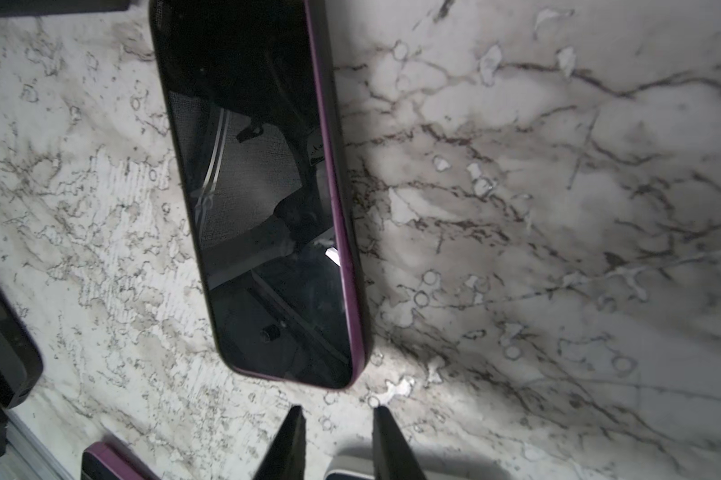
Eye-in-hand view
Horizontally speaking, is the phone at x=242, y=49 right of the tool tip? No
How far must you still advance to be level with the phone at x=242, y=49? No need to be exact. 6 cm
